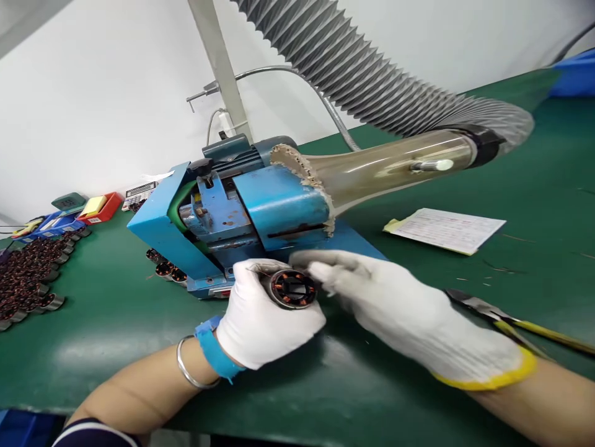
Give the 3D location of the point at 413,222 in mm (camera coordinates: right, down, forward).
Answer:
(163, -3, 455)

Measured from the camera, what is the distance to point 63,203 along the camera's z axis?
53.6 cm

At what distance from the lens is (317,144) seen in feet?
2.560

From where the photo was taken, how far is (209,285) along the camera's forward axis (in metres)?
0.290

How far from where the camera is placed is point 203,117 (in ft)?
1.931

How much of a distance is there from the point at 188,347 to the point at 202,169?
0.305 meters

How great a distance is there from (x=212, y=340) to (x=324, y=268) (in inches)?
5.81

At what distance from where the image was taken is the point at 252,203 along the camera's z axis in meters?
0.228

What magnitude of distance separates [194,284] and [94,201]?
751 mm

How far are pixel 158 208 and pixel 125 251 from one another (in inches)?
17.36

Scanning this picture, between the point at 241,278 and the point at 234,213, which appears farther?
the point at 234,213

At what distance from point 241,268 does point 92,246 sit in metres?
0.656

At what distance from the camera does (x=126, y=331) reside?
0.264m

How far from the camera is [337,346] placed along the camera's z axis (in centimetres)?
39.9

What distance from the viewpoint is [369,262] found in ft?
0.795

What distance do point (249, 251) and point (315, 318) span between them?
114mm

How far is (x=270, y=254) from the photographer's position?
0.291 meters

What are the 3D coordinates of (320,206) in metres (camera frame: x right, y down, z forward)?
(0.020, -0.023, 0.234)

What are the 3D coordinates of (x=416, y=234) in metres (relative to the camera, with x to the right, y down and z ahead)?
(0.156, 0.022, 0.428)
